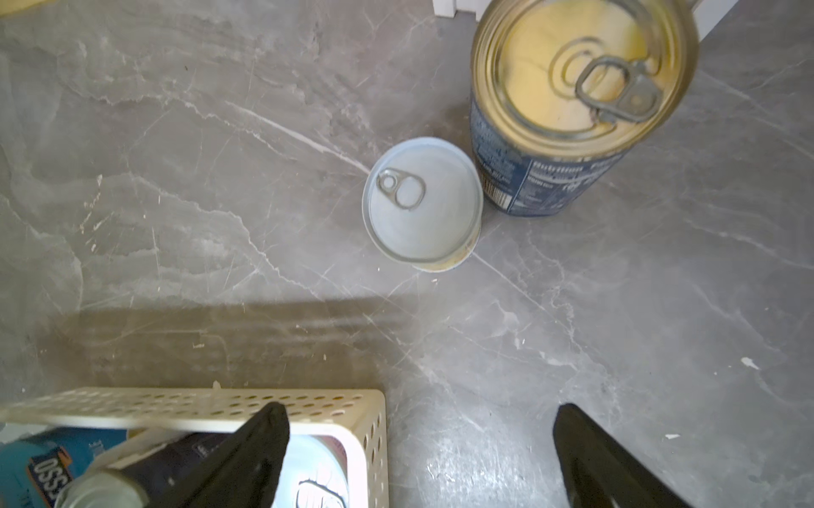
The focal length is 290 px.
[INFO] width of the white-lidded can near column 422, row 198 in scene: 0.076 m
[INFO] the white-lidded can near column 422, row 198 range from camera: 0.180 m
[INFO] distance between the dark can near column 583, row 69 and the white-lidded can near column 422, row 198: 0.097 m
